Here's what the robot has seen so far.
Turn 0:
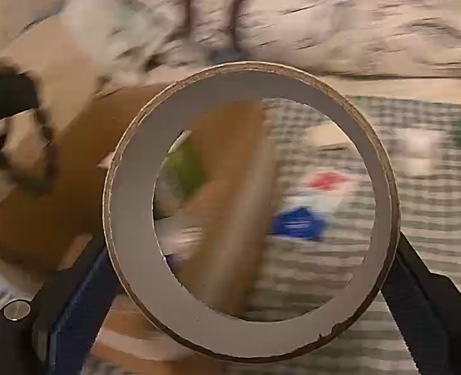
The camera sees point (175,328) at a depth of 11 centimetres.
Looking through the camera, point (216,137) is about 46 centimetres away.
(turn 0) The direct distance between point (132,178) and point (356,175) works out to 41 centimetres.
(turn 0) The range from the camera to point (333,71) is 63 centimetres.
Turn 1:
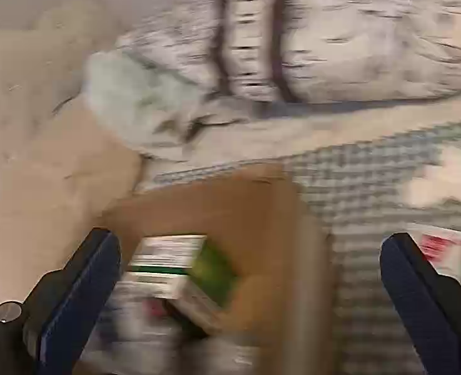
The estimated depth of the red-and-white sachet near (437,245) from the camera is 34 centimetres.
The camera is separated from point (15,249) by 54 centimetres.
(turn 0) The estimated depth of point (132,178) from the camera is 11 centimetres.
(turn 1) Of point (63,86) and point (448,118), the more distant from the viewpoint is point (63,86).
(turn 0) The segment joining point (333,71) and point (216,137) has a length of 29 centimetres.
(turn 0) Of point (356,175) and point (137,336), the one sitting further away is point (356,175).
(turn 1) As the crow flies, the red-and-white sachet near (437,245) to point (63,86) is 139 centimetres.
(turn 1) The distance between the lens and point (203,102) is 69 centimetres.
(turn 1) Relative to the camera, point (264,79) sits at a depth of 54 centimetres.
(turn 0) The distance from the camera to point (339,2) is 57 centimetres.
